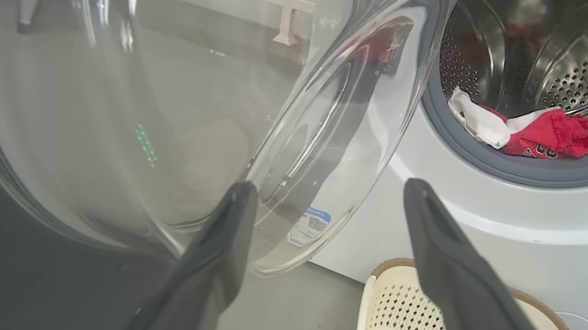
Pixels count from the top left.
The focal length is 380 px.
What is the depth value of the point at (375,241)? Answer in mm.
That's 599mm.

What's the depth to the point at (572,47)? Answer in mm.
It's about 638mm away.

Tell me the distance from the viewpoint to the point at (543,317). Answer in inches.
19.9in or so.

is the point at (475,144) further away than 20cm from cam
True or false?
True.

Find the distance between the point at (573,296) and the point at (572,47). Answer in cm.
Around 44.3cm.

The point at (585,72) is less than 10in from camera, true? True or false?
False.

